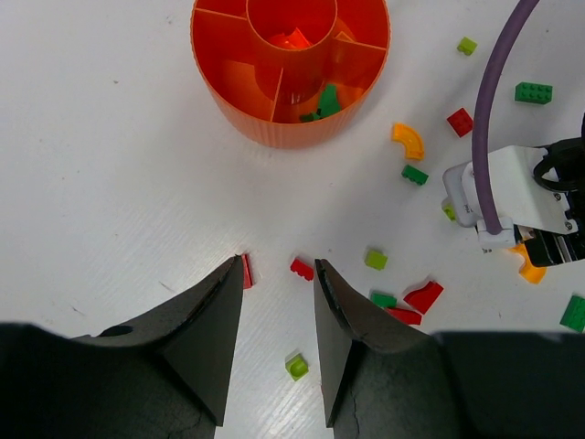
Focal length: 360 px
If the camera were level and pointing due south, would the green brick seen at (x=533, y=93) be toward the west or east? west
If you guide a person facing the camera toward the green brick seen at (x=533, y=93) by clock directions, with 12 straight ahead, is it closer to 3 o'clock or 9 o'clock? 9 o'clock
